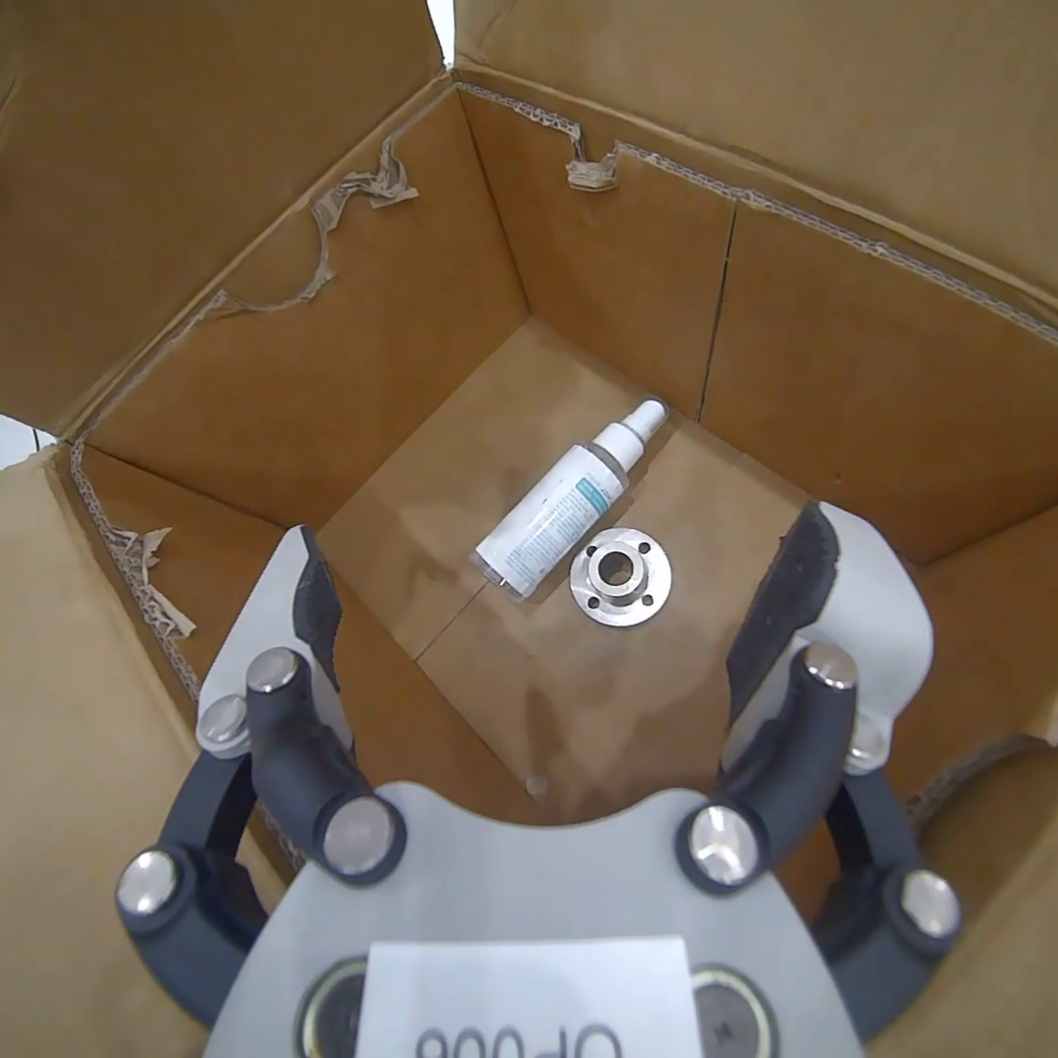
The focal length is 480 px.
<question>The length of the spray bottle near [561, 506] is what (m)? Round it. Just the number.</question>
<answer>0.14</answer>
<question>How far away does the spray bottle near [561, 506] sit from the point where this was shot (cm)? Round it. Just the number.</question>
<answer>26</answer>
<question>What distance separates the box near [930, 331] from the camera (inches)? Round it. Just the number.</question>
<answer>5</answer>
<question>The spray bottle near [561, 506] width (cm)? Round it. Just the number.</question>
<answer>4</answer>
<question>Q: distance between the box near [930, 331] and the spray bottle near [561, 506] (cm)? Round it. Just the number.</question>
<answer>17</answer>
